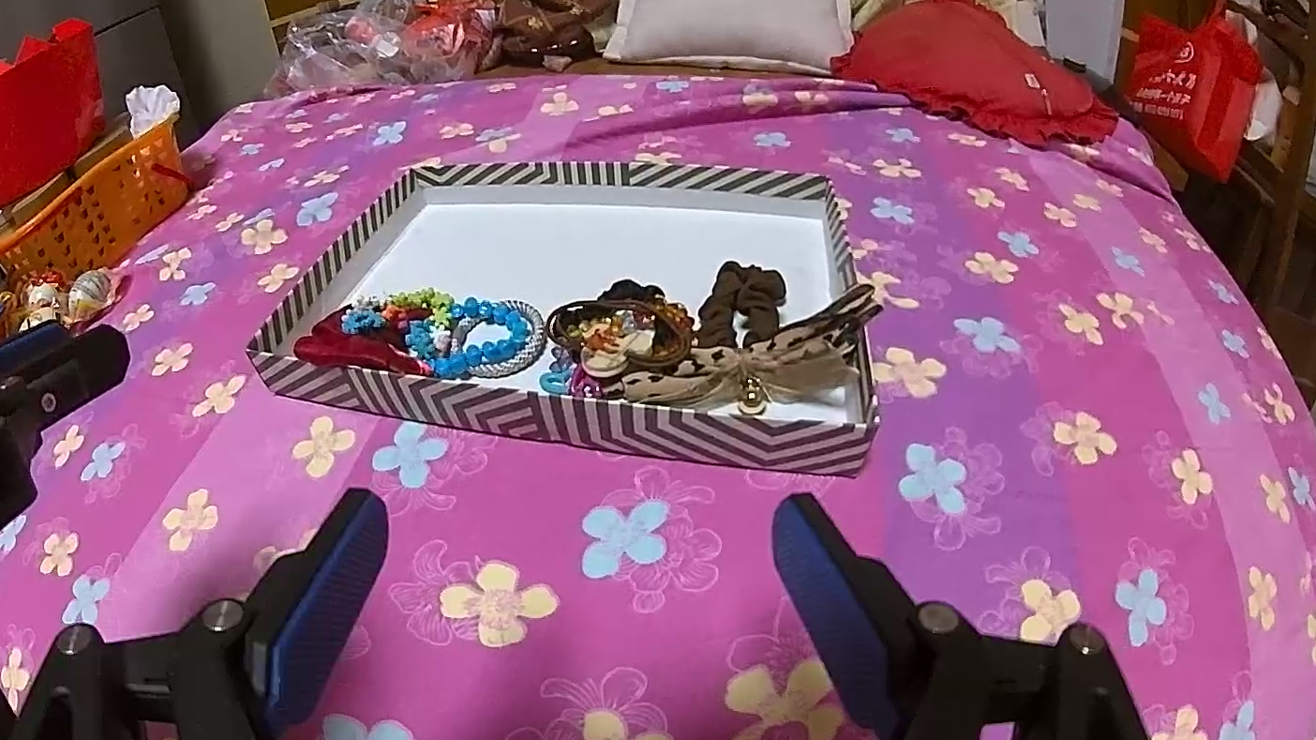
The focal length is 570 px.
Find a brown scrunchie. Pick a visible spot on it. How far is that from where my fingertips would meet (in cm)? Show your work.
Where the fingertips would meet: pixel (579, 501), depth ≈ 12.9 cm
Brown scrunchie: pixel (754, 292), depth ≈ 28.2 cm
Forward = object depth - fingertip depth = 28.2 - 12.9 = 15.3 cm
Right of the fingertips ≈ 9.0 cm
Down from the fingertips ≈ -6.2 cm
Distance = √(forward² + right² + down²) = √(15.3² + 9.0² + (-6.2)²) = 18.8 cm
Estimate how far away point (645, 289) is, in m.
0.314
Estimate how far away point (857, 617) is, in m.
0.070
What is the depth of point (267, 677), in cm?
6.0
